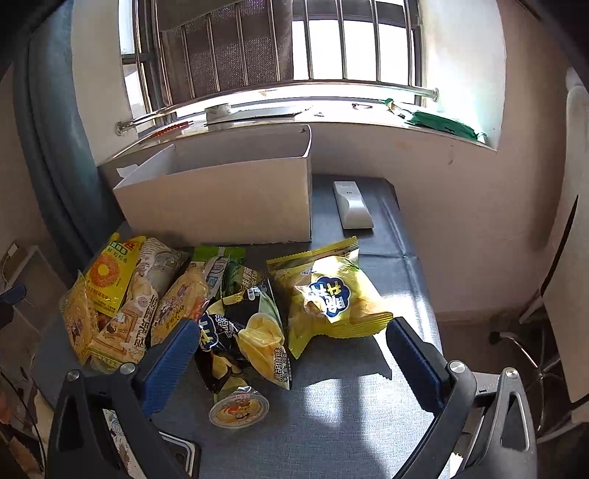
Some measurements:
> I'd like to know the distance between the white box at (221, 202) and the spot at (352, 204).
18.7 cm
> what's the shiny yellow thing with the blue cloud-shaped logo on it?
a snack bag
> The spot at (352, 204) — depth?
32.3 cm
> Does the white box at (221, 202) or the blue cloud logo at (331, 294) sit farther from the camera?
the white box
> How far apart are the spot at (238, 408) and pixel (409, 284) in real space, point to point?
22.1 cm
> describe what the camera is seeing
A two-fingered gripper is over a cloth-covered table with a pile of snack packets, an open white box behind them and a barred window at the back.
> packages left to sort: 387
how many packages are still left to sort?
387 packages
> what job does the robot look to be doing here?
probably picking up snack packages
